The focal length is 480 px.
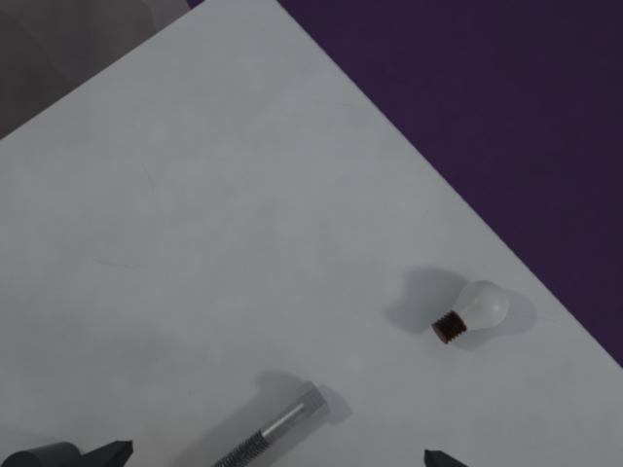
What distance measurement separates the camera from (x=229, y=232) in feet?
0.870

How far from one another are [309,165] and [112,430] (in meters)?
0.172

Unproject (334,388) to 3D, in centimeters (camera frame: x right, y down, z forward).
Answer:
(1.1, 7.7, 23.6)

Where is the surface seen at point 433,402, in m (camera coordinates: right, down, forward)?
(0.059, 0.081, 0.230)

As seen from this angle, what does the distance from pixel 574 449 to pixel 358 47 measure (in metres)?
0.977

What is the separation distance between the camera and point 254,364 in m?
0.244

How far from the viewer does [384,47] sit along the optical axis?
1.045 meters

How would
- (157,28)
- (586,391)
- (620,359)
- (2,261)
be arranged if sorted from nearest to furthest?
(586,391), (2,261), (157,28), (620,359)

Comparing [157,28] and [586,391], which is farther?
[157,28]

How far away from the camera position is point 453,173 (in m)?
0.948

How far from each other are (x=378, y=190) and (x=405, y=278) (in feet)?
0.167

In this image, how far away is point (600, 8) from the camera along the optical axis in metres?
1.016

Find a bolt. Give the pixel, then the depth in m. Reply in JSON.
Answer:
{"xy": [278, 426], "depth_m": 0.222}

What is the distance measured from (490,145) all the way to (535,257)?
9.37 inches

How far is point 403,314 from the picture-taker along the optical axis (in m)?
0.243

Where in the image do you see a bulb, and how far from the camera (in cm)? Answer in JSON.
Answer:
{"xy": [473, 310], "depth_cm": 22.0}

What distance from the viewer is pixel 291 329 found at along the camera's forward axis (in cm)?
24.6

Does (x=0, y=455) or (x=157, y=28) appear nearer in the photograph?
(x=0, y=455)

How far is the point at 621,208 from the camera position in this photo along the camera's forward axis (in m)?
0.894
